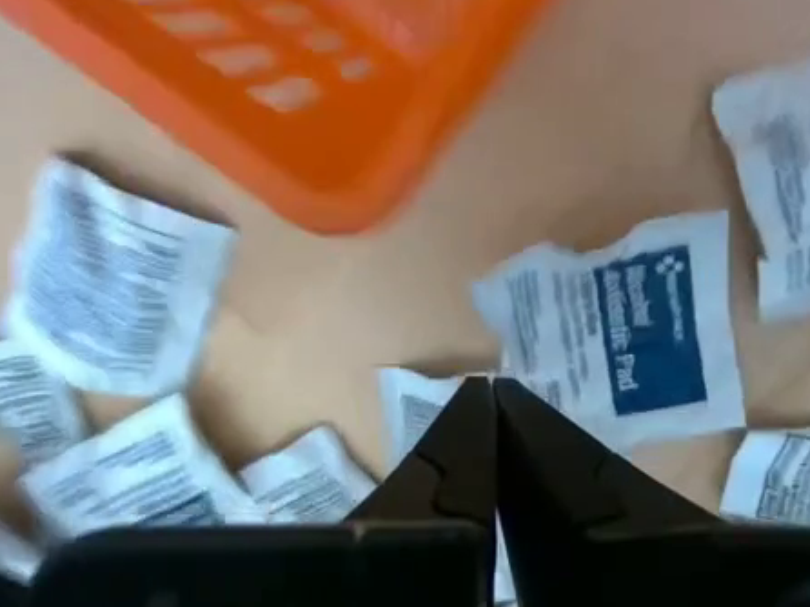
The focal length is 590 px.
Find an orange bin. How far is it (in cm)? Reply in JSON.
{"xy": [329, 69], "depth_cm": 8.3}
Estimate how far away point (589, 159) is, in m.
0.10
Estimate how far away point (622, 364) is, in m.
0.12
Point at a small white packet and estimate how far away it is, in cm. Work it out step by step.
Position in the image: (124, 260)
Endpoints: (17, 255), (208, 319)
Span in pixels = √((208 - 17)² + (319 - 255)²) = 201 px
Real span ≈ 4.5 cm
Depth = focal length · real span / span in pixels = 590 · 4.5 / 201 = 13.2 cm
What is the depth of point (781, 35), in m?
0.09
